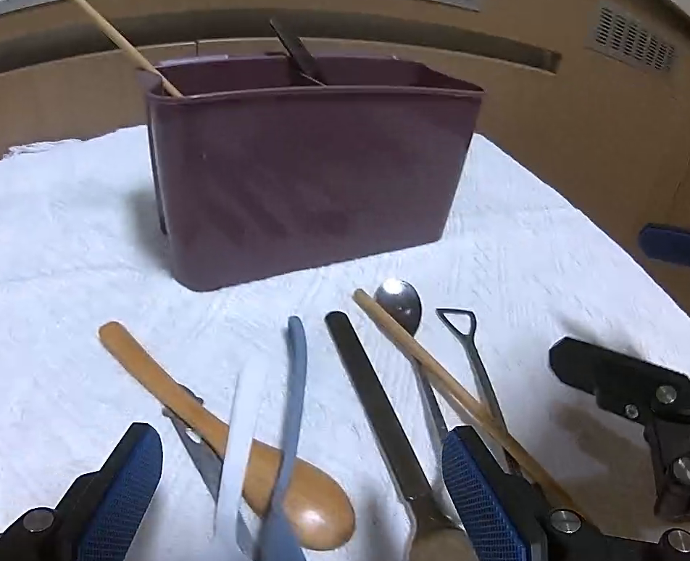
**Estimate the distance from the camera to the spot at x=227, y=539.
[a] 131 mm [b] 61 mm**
a

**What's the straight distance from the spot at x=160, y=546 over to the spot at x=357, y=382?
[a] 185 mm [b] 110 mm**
b

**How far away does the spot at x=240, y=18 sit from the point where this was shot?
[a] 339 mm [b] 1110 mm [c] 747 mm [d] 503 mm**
a

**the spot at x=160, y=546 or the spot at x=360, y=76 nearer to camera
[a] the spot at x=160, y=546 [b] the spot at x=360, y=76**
a

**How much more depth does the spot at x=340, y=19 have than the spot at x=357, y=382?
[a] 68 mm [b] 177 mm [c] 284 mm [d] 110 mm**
b

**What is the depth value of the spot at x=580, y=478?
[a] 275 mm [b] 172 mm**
b

